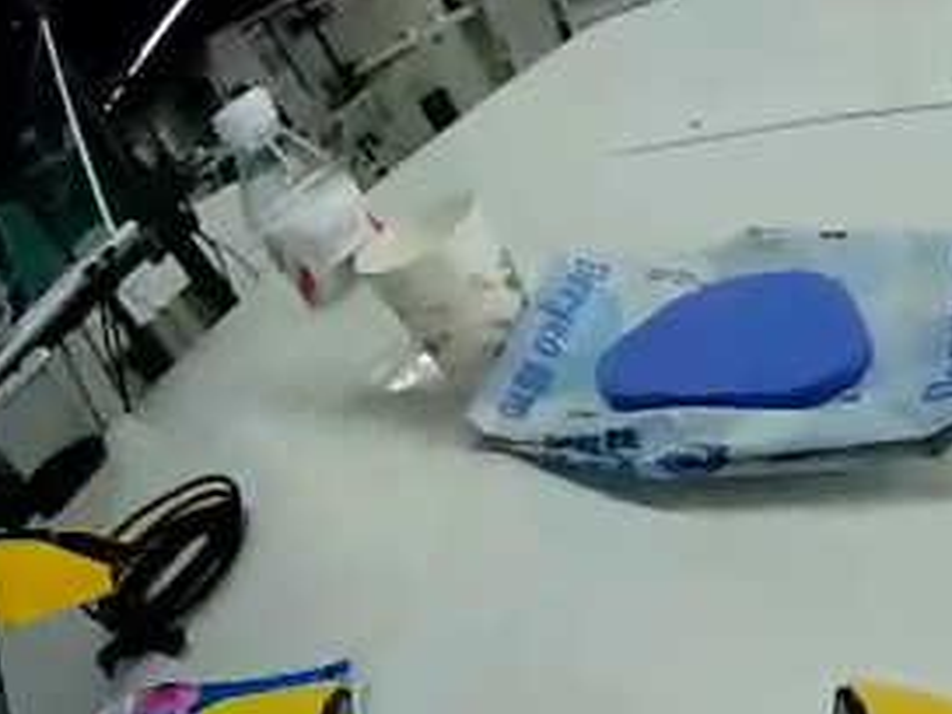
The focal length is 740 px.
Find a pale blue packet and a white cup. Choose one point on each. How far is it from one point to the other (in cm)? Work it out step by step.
Pale blue packet: pixel (932, 288), depth ≈ 22.5 cm
White cup: pixel (442, 264), depth ≈ 30.1 cm
Difference in the image plane ≈ 17.4 cm
Depth difference = 30.1 - 22.5 = 7.6 cm
Distance = √(difference in the image plane² + depth difference²) = √(17.4² + 7.6²) = 19.0 cm
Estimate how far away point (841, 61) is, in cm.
48.9
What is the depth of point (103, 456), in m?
0.596
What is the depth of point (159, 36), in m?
4.302
